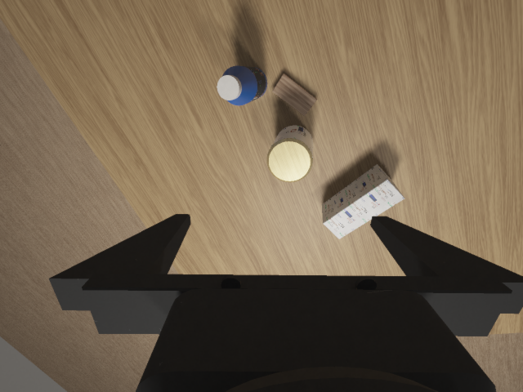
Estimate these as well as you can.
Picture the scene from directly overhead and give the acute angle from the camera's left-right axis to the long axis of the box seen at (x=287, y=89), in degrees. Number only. 34
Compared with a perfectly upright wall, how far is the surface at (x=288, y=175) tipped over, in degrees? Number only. 90
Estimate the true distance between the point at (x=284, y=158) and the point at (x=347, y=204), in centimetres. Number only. 15
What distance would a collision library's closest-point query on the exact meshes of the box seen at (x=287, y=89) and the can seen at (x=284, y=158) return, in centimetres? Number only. 2
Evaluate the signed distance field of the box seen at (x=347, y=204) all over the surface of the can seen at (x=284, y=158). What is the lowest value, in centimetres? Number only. 10
